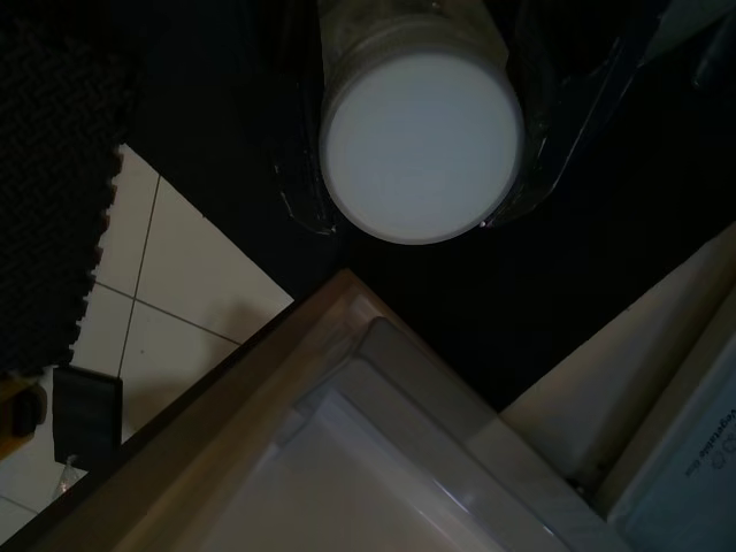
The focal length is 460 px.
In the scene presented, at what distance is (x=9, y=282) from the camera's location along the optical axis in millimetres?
723

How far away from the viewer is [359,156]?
73 mm

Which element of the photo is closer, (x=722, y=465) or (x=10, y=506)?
(x=722, y=465)

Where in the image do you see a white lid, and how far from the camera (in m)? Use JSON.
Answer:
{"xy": [416, 145], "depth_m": 0.073}

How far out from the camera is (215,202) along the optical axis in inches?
28.62

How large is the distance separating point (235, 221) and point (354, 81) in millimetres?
699

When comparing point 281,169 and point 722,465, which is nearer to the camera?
point 281,169

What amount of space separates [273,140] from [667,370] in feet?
2.462

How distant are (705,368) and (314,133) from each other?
2.286 ft

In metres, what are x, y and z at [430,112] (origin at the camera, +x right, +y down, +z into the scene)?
(0.010, -0.027, 0.070)

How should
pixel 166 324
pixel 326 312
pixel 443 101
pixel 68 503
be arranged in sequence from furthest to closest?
1. pixel 166 324
2. pixel 326 312
3. pixel 68 503
4. pixel 443 101

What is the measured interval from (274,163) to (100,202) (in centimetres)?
80.2

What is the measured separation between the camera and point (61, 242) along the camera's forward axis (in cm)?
74.2

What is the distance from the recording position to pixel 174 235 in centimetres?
76.1

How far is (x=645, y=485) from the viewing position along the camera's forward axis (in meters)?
0.608

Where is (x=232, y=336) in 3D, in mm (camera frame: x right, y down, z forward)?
(-238, 91, 794)

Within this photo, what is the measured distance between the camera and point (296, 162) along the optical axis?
0.081m

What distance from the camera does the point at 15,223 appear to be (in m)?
0.675
